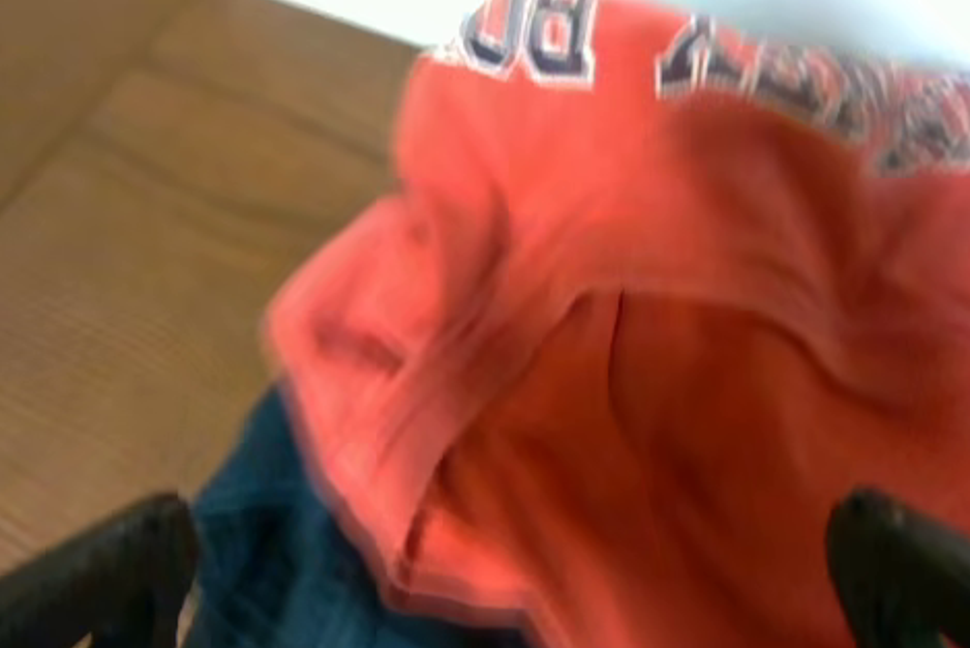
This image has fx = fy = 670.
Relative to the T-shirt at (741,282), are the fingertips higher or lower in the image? In the image, the fingertips appear lower than the T-shirt at (741,282).
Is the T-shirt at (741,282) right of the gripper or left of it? I'm going with right.
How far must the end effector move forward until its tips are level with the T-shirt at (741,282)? 8 centimetres along the approach axis.
